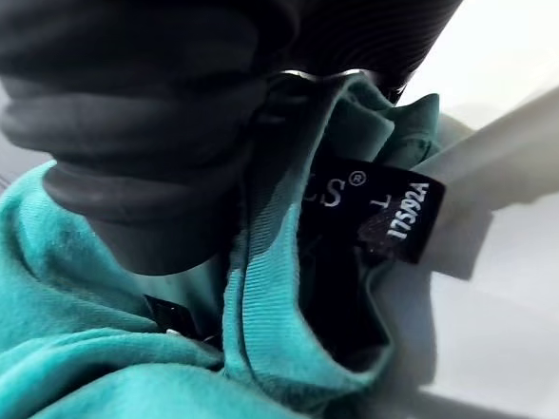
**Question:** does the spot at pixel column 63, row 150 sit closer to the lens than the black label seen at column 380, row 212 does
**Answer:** yes

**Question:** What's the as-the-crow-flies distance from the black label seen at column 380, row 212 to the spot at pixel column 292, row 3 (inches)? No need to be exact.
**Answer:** Between the black label seen at column 380, row 212 and the spot at pixel column 292, row 3, the distance is 2 in.

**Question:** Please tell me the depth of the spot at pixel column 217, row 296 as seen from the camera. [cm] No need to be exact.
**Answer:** The camera is separated from the spot at pixel column 217, row 296 by 7 cm.

